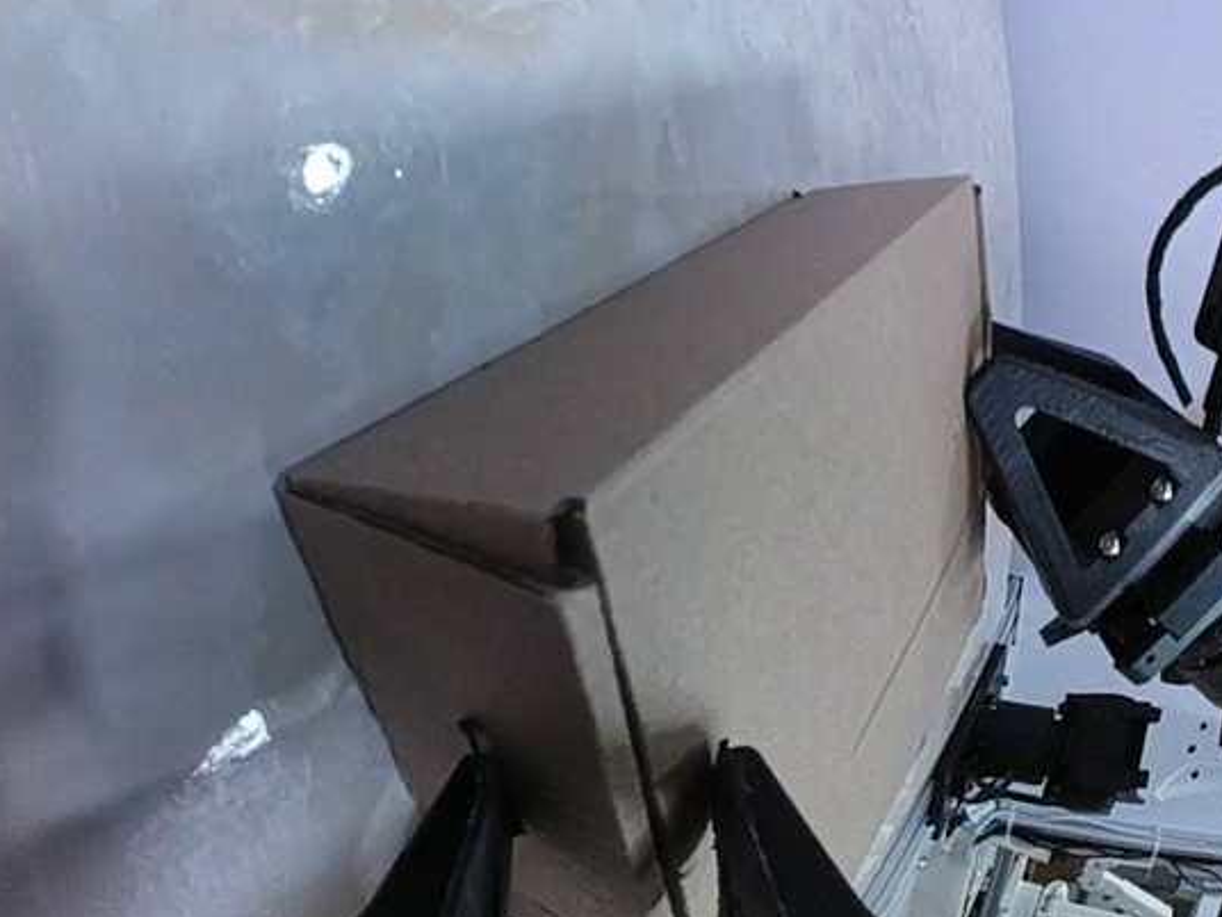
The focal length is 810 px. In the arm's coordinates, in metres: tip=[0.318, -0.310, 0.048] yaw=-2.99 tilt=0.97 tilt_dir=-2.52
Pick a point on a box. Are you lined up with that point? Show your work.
Box: pixel (689, 528)
Going straight down, the gripper lands at: (607, 781)
Offset right in the image: about 0.002 m
Offset up in the image: about 0.035 m
Image right, in the arm's axes = (cos(yaw), sin(yaw)) = (cos(-2.99), sin(-2.99)) = (-0.989, -0.151)
Image up, in the arm's axes = (-sin(yaw), cos(yaw)) = (0.151, -0.989)
Move = offset right * image right + offset up * image up = 0.002 * (-0.989, -0.151) + 0.035 * (0.151, -0.989) = (0.003, -0.035) m
Goal = tip + move = (0.318, -0.310) + (0.003, -0.035) = (0.321, -0.345) m
Distance to move = sqrt(0.003^2 + (-0.035)^2) = 0.035 m
Lined up (within 0.02 m)? 0.035 >= 0.02, so no
